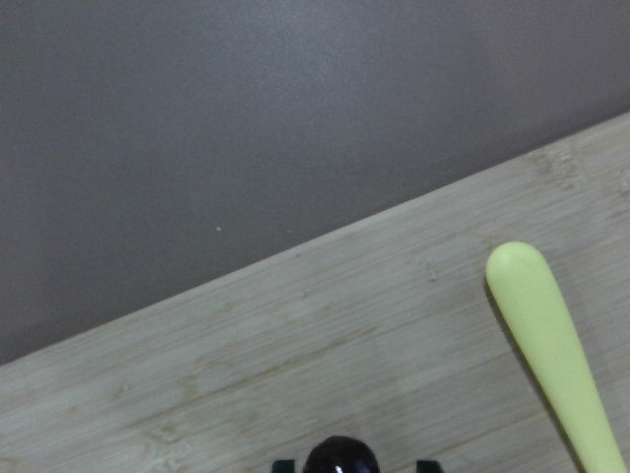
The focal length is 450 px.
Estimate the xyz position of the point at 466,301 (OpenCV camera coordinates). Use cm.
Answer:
(5.5, 2.4, 16.7)

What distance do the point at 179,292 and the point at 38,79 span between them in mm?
116

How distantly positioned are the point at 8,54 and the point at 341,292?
18.4cm

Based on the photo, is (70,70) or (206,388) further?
(70,70)

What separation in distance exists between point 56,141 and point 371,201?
0.139 meters

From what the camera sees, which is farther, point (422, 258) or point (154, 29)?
point (154, 29)

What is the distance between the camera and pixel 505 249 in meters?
0.163

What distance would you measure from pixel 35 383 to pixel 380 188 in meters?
0.152

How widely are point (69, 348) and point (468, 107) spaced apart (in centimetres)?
18.5

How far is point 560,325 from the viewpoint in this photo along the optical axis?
159 millimetres

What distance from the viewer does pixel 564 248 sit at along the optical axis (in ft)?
0.549

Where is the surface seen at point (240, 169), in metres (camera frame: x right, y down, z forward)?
(-0.032, -0.028, 0.193)

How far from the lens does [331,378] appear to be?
16.6 centimetres

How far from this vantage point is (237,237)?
190 mm

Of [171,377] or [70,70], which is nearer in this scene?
[171,377]

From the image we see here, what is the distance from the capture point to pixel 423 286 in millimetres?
168

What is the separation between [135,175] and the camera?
0.640ft

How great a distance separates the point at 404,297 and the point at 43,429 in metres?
0.141

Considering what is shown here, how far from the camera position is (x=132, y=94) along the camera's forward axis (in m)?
0.200

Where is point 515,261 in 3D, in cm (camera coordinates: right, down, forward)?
(7.0, 0.9, 16.1)

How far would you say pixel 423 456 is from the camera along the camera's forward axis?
0.162m
